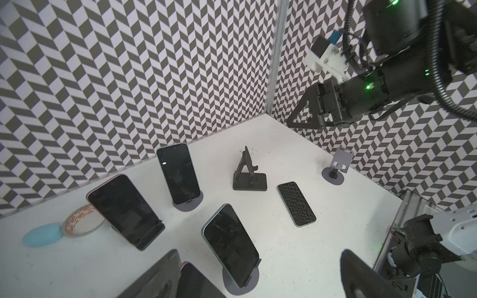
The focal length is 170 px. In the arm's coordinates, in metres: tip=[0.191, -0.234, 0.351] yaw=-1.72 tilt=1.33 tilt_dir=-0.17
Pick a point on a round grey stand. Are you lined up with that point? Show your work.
Round grey stand: at (254, 280)
Spot straight below the gripper: below the image
Gap right in the image ≈ 0.028 m
Gap up in the image ≈ 0.087 m
Image right, in the arm's axes = (cos(yaw), sin(yaw)) = (cos(-1.72), sin(-1.72)) = (-0.149, -0.989)
Image up, in the arm's axes = (-sin(yaw), cos(yaw)) = (0.989, -0.149)
Move = gap right × image right + gap up × image up = 0.028 × (-0.149, -0.989) + 0.087 × (0.989, -0.149) = (0.082, -0.041) m
Goal = tip + move = (0.191, -0.234) + (0.082, -0.041) = (0.273, -0.275) m
Length of the move = √(0.082² + (-0.041)²) = 0.092 m
Lined up (within 0.02 m)? 0.092 ≥ 0.02, so no
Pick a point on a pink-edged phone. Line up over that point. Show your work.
Pink-edged phone: at (193, 281)
Spot straight below the gripper: below the image
Gap right in the image ≈ -0.080 m
Gap up in the image ≈ 0.050 m
Image right, in the arm's axes = (cos(yaw), sin(yaw)) = (cos(-1.72), sin(-1.72)) = (-0.149, -0.989)
Image up, in the arm's axes = (-sin(yaw), cos(yaw)) = (0.989, -0.149)
Move = gap right × image right + gap up × image up = -0.080 × (-0.149, -0.989) + 0.050 × (0.989, -0.149) = (0.061, 0.072) m
Goal = tip + move = (0.191, -0.234) + (0.061, 0.072) = (0.252, -0.162) m
Length of the move = √(0.061² + 0.072²) = 0.094 m
Already lined up (within 0.02 m)? 0.094 ≥ 0.02, so no
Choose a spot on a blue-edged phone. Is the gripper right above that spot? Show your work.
Blue-edged phone: at (230, 245)
Spot straight below the gripper: below the image
Gap right in the image ≈ -0.027 m
Gap up in the image ≈ 0.105 m
Image right, in the arm's axes = (cos(yaw), sin(yaw)) = (cos(-1.72), sin(-1.72)) = (-0.149, -0.989)
Image up, in the arm's axes = (-sin(yaw), cos(yaw)) = (0.989, -0.149)
Move = gap right × image right + gap up × image up = -0.027 × (-0.149, -0.989) + 0.105 × (0.989, -0.149) = (0.108, 0.011) m
Goal = tip + move = (0.191, -0.234) + (0.108, 0.011) = (0.299, -0.223) m
Length of the move = √(0.108² + 0.011²) = 0.109 m
Lined up (within 0.02 m)? 0.109 ≥ 0.02, so no
